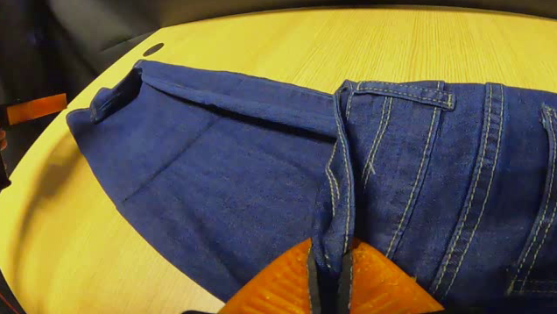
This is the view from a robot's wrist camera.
<question>Say which is nearer to the lens: the surface at (x=93, y=190) or the surface at (x=294, y=142).</question>
<answer>Of the surface at (x=93, y=190) and the surface at (x=294, y=142), the one in front from the camera's view is the surface at (x=294, y=142).</answer>
<question>Which is closer to where the photo was taken from, the surface at (x=382, y=223) or the surface at (x=271, y=73)?</question>
<answer>Between the surface at (x=271, y=73) and the surface at (x=382, y=223), the nearer to the camera turns out to be the surface at (x=382, y=223).</answer>
<question>Find the depth of the surface at (x=490, y=15).</question>
<answer>From where the picture was taken, the surface at (x=490, y=15) is about 27.5 centimetres away.</answer>
<question>what depth is the surface at (x=533, y=69) at</question>
<answer>The surface at (x=533, y=69) appears at a camera distance of 19.6 centimetres.</answer>
<question>How far does the camera sit from the surface at (x=129, y=96)?</question>
<answer>Looking through the camera, the surface at (x=129, y=96) is about 34.7 centimetres away.</answer>
<question>If you stretched a string from the surface at (x=93, y=190) straight to the surface at (x=382, y=223), how long would it be?</question>
<answer>The vector from the surface at (x=93, y=190) to the surface at (x=382, y=223) has a length of 27.1 centimetres.</answer>
<question>Any idea how far the surface at (x=533, y=69) is from the surface at (x=271, y=73)?</question>
<answer>From the surface at (x=533, y=69) to the surface at (x=271, y=73) it is 30.4 centimetres.</answer>
